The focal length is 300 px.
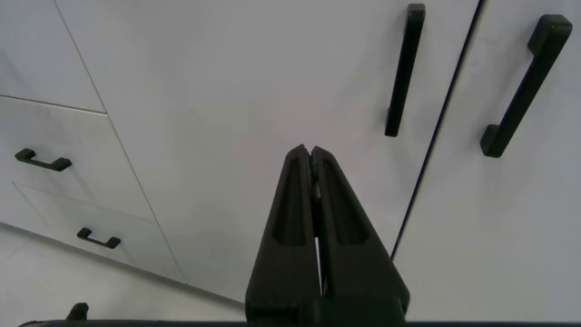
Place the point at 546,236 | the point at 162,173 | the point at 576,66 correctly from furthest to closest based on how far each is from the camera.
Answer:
the point at 162,173 → the point at 546,236 → the point at 576,66

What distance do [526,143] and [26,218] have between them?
0.96 metres

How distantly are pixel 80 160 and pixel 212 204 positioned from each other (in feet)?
0.70

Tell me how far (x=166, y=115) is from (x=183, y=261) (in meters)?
0.33

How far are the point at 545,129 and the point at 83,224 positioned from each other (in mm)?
729

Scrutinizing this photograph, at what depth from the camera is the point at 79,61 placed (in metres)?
0.31

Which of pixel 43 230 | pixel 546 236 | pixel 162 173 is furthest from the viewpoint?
pixel 43 230

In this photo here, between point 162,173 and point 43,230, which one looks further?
point 43,230

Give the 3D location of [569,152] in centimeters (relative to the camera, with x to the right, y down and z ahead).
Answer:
(20.0, -0.9, 20.9)

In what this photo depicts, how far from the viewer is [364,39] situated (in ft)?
0.68

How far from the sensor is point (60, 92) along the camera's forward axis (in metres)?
0.34

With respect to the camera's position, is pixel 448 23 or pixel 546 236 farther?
pixel 546 236

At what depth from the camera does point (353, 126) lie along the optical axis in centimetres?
25.2

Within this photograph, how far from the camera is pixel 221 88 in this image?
0.886 ft

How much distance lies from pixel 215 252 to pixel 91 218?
0.888 feet

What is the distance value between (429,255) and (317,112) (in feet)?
0.68

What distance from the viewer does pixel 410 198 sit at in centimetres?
28.8

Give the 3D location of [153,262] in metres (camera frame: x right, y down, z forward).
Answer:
(-0.278, 0.202, 0.598)

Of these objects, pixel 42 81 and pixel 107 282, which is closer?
pixel 42 81

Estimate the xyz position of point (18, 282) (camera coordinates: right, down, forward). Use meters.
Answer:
(-0.698, 0.302, 0.748)

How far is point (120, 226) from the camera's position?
0.53 m

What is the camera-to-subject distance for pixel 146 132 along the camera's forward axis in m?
0.34

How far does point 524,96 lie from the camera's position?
7.48 inches
